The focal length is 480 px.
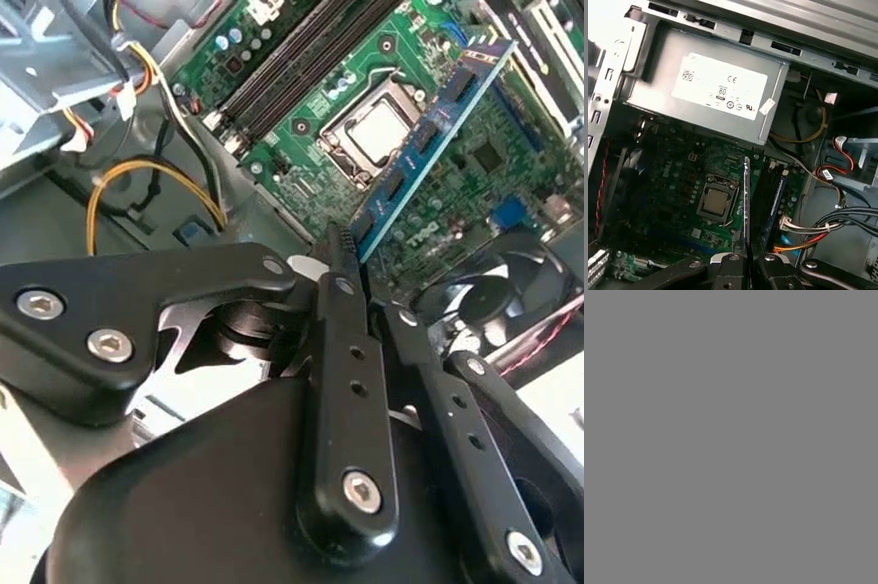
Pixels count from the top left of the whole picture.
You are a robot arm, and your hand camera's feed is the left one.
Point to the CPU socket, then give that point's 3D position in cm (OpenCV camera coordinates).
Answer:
(372,128), at (5.5, -11.1, 32.3)

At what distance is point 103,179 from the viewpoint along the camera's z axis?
308mm

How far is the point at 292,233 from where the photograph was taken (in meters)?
0.370

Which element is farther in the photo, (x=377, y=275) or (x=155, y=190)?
(x=155, y=190)

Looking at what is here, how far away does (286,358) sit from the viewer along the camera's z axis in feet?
0.386

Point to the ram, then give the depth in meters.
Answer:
[427, 146], 0.149 meters

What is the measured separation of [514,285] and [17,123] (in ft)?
0.856

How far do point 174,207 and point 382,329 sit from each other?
0.286m

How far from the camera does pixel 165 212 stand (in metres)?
0.377

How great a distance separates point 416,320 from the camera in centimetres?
12.9

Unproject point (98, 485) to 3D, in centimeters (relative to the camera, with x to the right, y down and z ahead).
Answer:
(-2.4, 2.4, 6.1)

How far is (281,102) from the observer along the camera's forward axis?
0.319 metres

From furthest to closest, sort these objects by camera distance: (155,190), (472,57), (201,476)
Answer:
(155,190) > (472,57) > (201,476)

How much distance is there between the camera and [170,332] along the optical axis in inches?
3.91

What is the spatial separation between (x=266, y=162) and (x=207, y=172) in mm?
43

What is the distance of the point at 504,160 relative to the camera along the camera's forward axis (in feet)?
1.098

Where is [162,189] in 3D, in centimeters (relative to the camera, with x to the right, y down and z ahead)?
(-9.8, -7.8, 36.7)

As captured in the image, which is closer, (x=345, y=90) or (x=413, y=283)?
(x=345, y=90)

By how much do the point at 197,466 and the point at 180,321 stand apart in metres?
0.036
